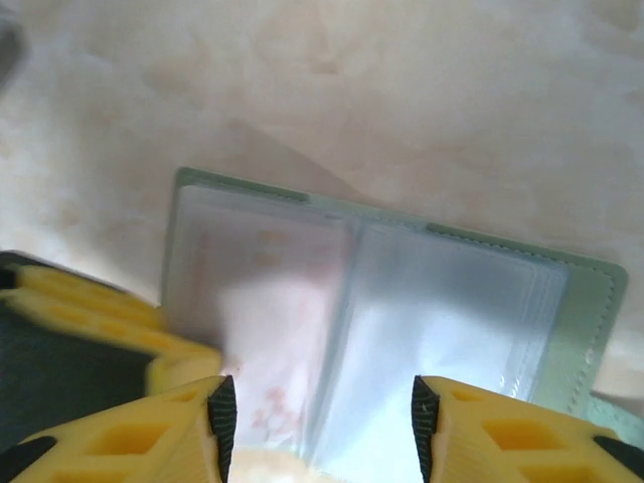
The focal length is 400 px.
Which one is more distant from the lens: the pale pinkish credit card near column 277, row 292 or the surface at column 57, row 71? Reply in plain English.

Probably the surface at column 57, row 71.

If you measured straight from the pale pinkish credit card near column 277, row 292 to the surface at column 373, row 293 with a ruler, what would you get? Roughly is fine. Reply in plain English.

My estimate is 4 centimetres.

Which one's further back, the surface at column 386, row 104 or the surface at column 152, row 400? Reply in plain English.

I'd go with the surface at column 386, row 104.

